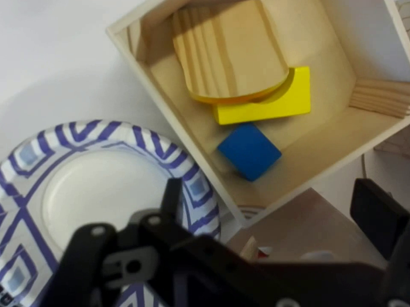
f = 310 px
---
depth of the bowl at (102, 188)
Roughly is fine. 22 cm.
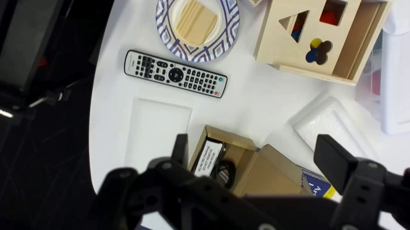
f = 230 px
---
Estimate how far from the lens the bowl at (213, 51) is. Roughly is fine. 45 cm.
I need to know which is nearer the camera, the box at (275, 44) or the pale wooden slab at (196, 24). The box.
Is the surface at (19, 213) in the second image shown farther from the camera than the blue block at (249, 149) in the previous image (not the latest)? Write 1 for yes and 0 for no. 1
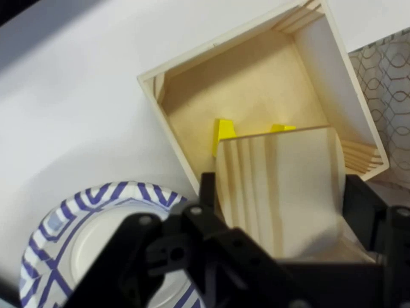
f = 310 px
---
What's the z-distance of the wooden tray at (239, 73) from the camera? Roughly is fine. 25 cm.
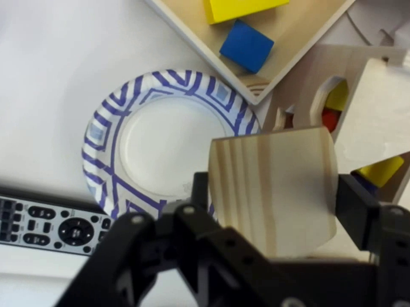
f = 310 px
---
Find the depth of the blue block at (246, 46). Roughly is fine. 25 cm.
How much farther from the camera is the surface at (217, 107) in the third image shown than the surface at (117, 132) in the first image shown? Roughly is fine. 7 cm.
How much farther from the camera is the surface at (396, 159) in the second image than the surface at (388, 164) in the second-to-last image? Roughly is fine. 42 cm.
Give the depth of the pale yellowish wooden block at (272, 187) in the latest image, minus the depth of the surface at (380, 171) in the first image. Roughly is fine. -9 cm.
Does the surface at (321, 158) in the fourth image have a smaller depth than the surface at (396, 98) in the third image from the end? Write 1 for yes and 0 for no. 1
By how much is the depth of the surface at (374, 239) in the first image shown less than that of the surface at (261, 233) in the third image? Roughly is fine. 2 cm.
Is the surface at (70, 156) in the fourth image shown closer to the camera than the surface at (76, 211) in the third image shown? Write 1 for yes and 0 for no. 0
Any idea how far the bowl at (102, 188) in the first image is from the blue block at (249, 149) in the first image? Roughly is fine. 11 cm.
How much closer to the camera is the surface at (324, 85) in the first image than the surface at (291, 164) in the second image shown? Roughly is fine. 30 cm.
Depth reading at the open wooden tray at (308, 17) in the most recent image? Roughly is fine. 26 cm.
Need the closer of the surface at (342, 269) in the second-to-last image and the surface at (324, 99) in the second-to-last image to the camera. The surface at (342, 269) in the second-to-last image.
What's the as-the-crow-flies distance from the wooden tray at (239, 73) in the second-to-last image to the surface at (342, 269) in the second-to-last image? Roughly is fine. 19 cm.
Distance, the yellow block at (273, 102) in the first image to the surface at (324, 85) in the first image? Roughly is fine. 5 cm.
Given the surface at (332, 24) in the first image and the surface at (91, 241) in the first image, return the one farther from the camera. The surface at (332, 24) in the first image.
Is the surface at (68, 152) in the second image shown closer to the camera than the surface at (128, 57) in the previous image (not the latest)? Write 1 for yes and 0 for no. 0
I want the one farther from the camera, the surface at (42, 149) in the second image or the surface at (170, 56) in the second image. The surface at (42, 149) in the second image.
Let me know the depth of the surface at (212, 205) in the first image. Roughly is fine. 20 cm.
